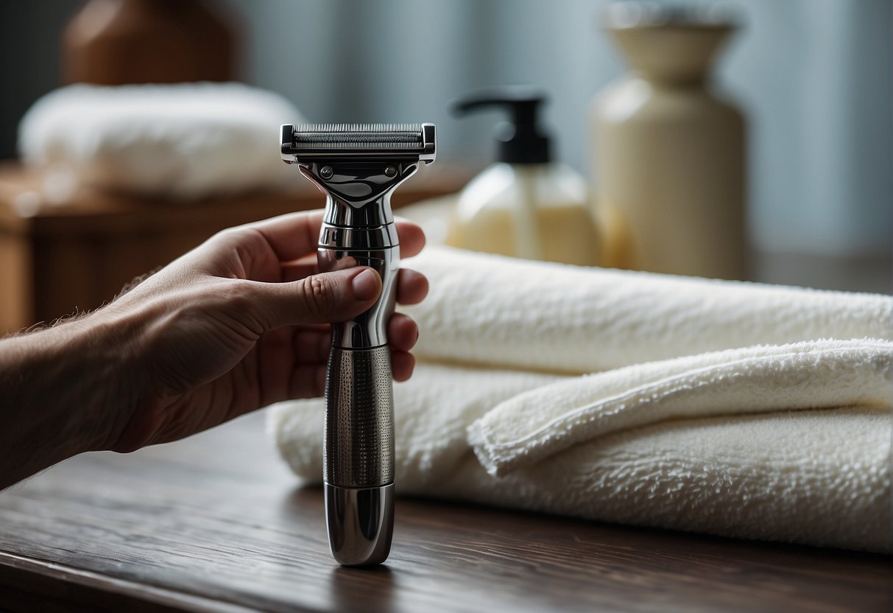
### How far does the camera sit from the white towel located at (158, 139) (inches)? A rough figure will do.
44 inches.

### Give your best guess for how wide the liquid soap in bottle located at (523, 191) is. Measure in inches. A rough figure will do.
4 inches.

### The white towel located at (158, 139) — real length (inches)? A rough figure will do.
9 inches.

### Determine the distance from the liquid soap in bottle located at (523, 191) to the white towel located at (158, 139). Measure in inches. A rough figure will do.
15 inches.

